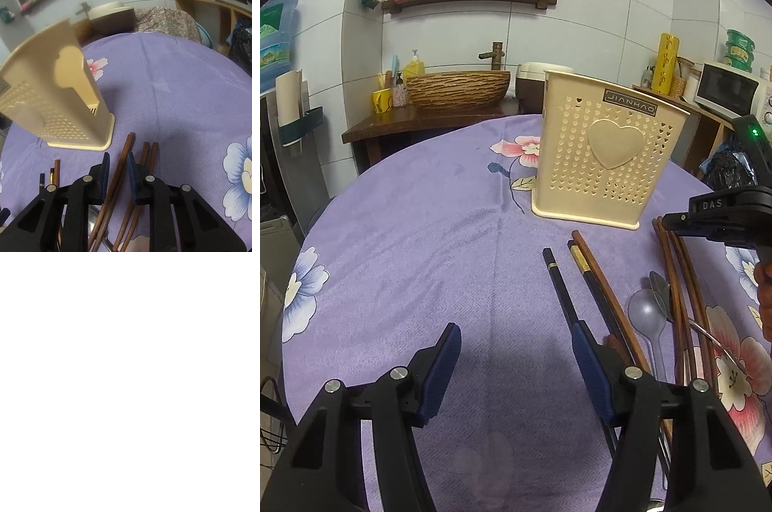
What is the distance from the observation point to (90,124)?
0.113m

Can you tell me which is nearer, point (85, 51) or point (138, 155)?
point (138, 155)

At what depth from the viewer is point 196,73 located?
199 mm

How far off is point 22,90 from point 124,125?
143 mm

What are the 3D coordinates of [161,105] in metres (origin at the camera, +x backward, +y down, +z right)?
(-0.182, -0.032, 0.056)

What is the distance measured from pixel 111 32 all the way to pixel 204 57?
0.462 m

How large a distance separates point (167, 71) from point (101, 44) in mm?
286

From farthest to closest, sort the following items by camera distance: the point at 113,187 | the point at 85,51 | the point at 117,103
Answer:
the point at 85,51 > the point at 117,103 > the point at 113,187

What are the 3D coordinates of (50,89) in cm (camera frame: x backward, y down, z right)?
(-6.3, -2.4, -4.8)

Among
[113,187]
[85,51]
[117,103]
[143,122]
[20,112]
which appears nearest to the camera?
[20,112]

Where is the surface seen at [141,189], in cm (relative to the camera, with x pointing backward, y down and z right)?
(-7.5, 4.4, 1.2)

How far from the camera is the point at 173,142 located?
14.8 cm

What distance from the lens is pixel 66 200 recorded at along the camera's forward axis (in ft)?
0.209

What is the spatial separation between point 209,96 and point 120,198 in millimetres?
210

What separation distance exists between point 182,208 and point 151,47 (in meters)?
0.351

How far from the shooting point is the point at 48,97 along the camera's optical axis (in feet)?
0.223

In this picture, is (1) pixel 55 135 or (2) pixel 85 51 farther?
(2) pixel 85 51

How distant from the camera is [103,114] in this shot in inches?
5.71

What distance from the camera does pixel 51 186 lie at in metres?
0.065

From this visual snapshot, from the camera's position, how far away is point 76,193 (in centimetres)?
6.2

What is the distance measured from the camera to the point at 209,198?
9.9 cm

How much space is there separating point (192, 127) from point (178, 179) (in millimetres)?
74

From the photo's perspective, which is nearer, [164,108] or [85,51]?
[164,108]
